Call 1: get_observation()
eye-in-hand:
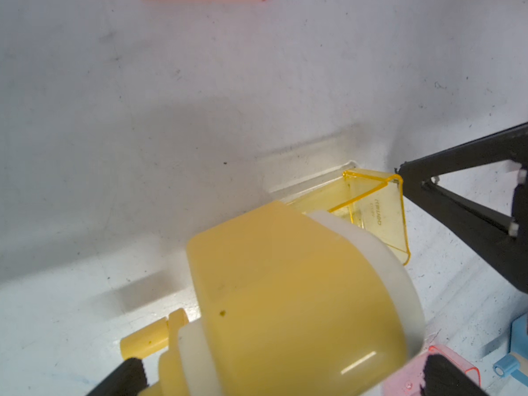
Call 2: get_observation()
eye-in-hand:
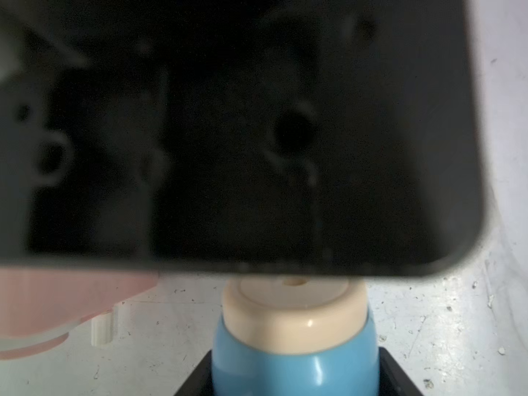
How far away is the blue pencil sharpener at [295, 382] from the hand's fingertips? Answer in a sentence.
The gap from the gripper tips to the blue pencil sharpener at [295, 382] is around 36 millimeters.

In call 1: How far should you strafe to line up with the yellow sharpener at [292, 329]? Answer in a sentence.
The off-center distance of the yellow sharpener at [292, 329] from the gripper centerline is 6 millimeters to the right.

